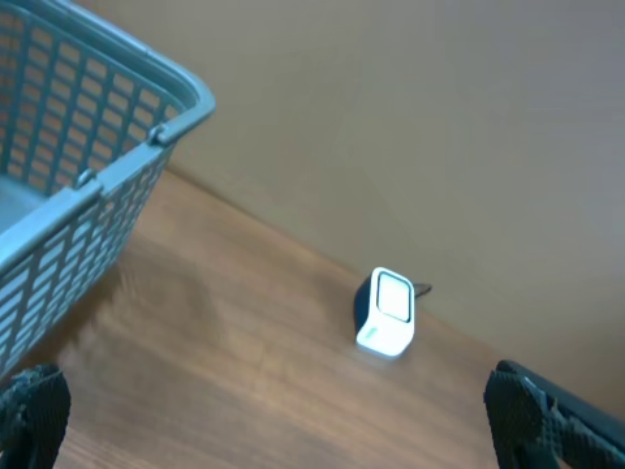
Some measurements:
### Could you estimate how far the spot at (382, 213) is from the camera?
About 79.9 cm

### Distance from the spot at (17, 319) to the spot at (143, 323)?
About 23.1 cm

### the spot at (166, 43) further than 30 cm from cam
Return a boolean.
True

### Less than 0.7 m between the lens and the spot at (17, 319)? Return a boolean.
True

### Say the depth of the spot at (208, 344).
About 55.2 cm

